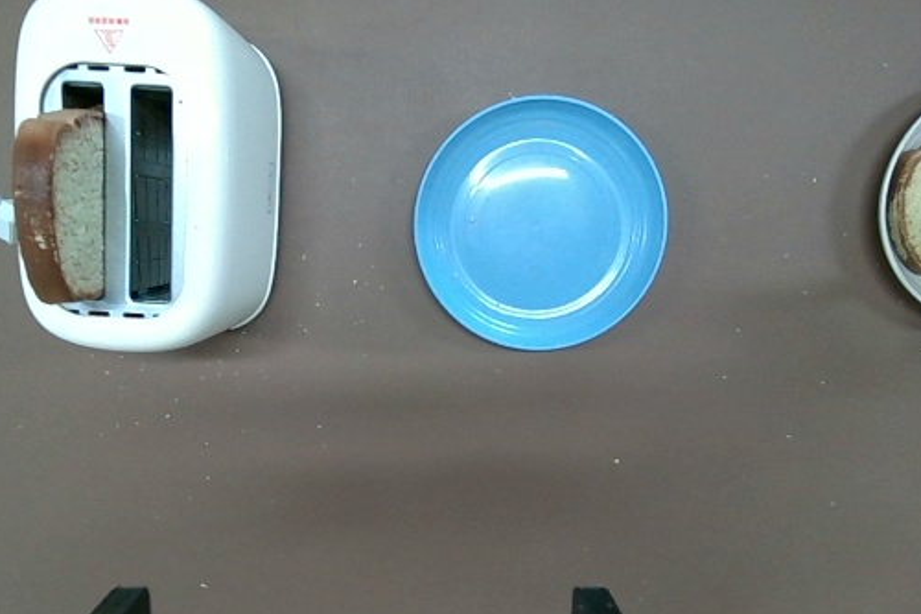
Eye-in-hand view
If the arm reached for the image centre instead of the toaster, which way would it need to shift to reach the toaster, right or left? left
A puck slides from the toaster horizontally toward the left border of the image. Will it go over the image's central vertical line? no
